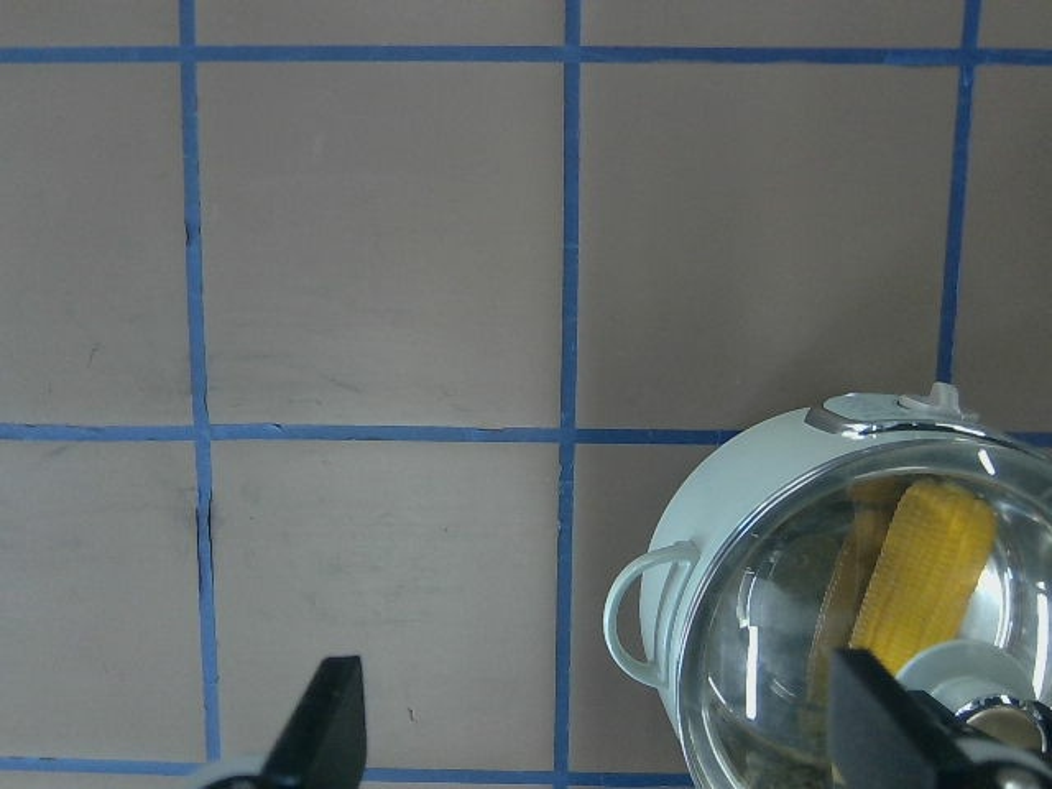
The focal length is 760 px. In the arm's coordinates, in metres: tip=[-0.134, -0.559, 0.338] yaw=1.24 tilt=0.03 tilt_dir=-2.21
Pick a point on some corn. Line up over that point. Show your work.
Corn: pixel (937, 549)
Where the gripper would land: (563, 435)
Error right in the picture ≈ 0.197 m
Error up in the picture ≈ -0.048 m
Picture right, in the arm's axes = (cos(yaw), sin(yaw)) = (cos(1.24), sin(1.24)) = (0.325, 0.946)
Picture up, in the arm's axes = (-sin(yaw), cos(yaw)) = (-0.946, 0.325)
Move = error right * picture right + error up * picture up = 0.197 * (0.325, 0.946) + (-0.048) * (-0.946, 0.325) = (0.109, 0.171) m
New position = tip + move = (-0.134, -0.559) + (0.109, 0.171) = (-0.025, -0.388) m
Length of the move = sqrt(0.109^2 + 0.171^2) = 0.203 m
Lined up before the move (within 0.02 m)? 0.203 >= 0.02, so no
